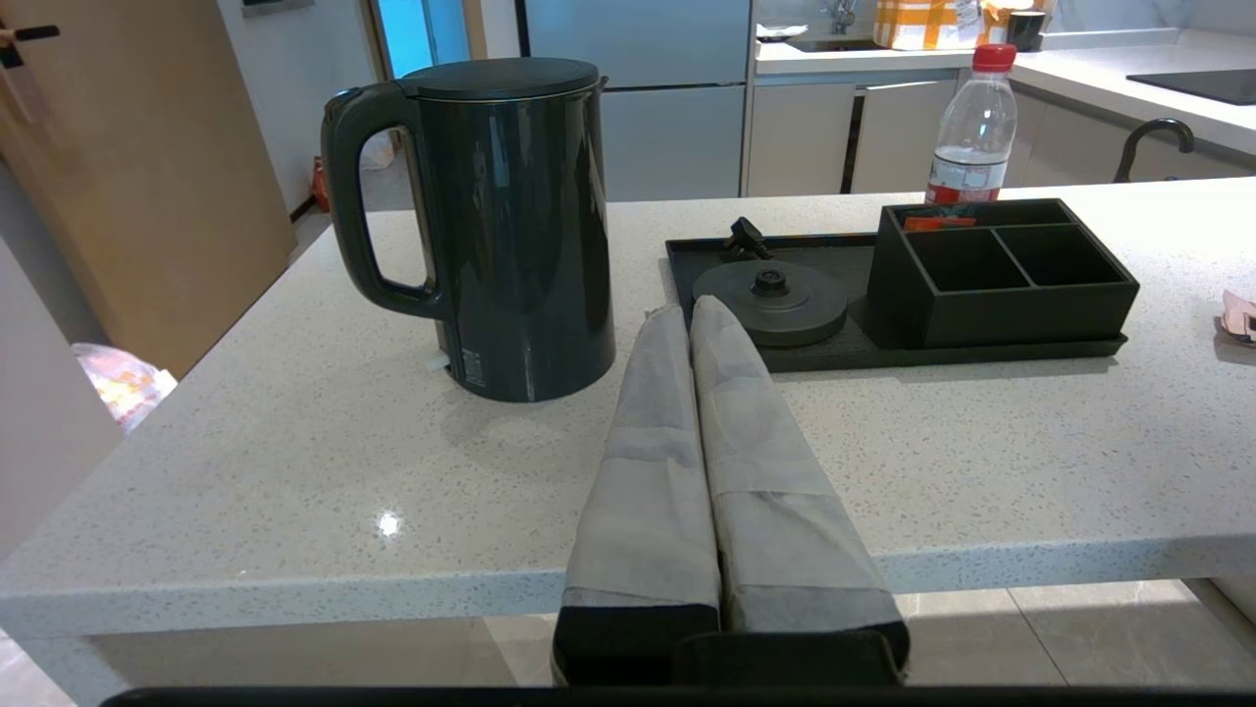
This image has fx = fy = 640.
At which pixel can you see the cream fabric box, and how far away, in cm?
I can't see the cream fabric box here.
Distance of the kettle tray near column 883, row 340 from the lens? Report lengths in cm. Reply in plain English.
Around 54.7cm.
